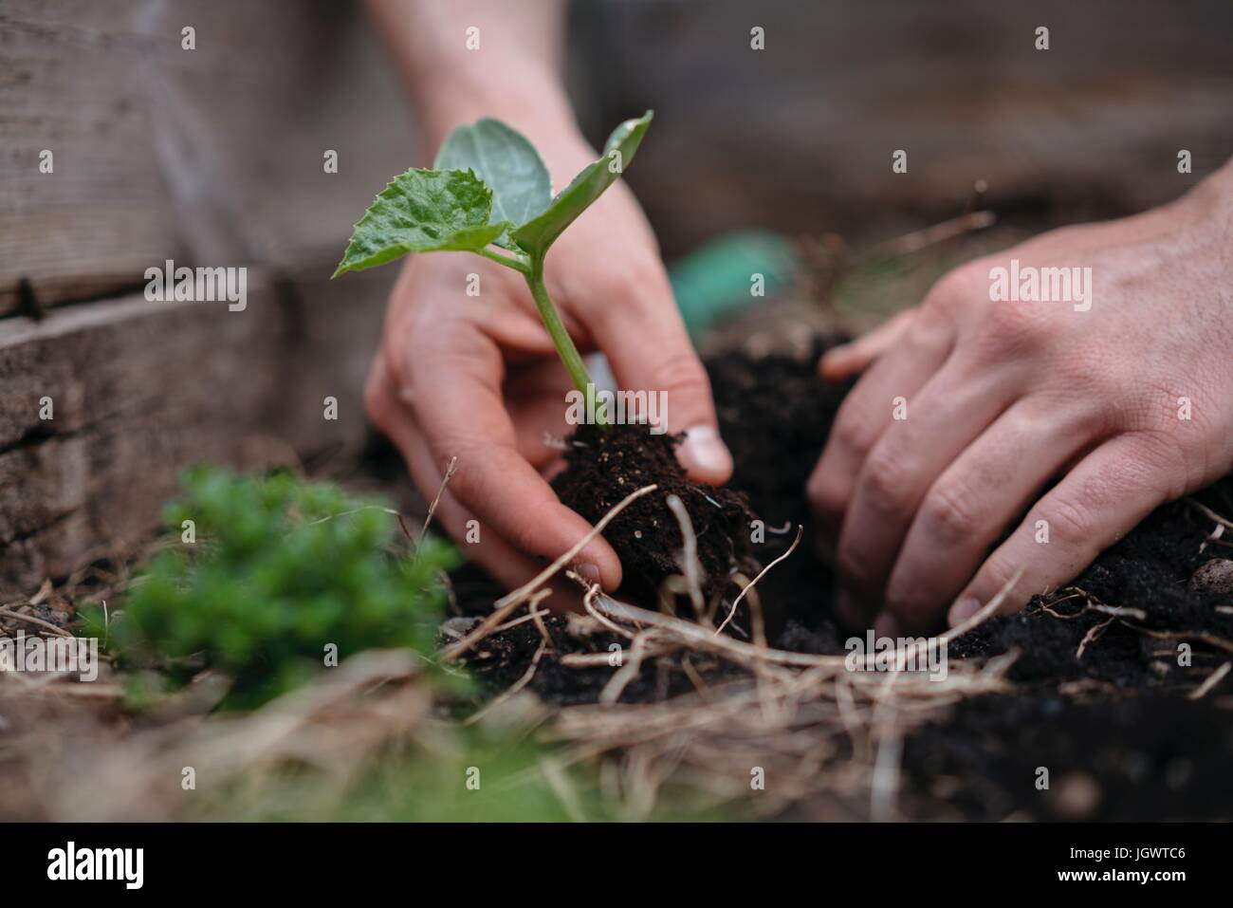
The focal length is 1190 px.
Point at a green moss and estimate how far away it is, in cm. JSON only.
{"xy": [274, 586], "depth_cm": 30.0}
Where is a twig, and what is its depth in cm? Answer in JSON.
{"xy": [535, 582], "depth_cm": 35.1}
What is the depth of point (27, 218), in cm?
45.7
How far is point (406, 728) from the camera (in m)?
0.299
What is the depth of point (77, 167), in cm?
49.0
